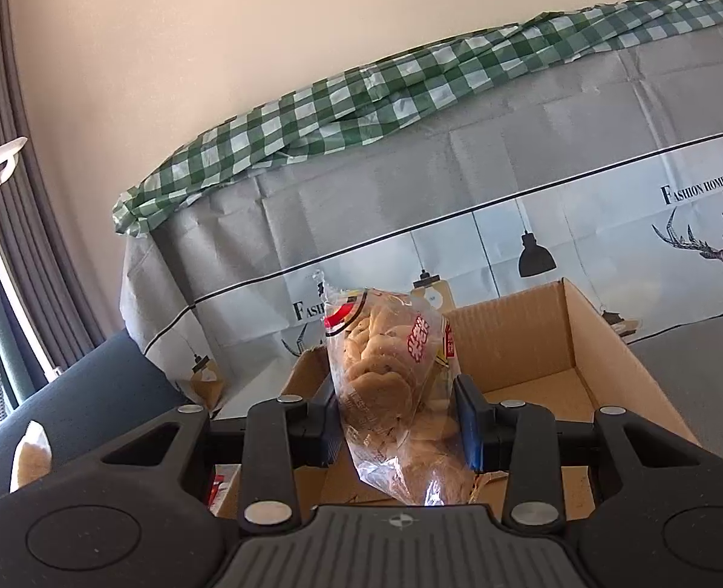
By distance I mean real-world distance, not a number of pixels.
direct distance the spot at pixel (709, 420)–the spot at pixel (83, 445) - 68.5 cm
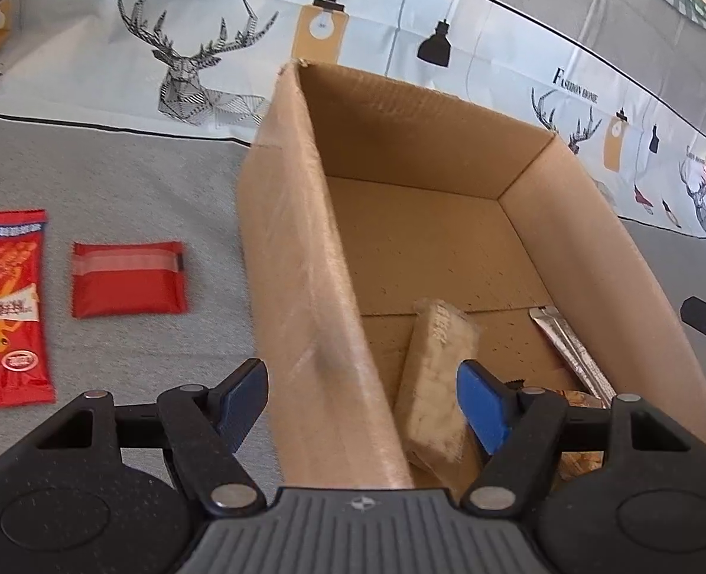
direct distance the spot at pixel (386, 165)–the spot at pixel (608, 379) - 27.5 cm
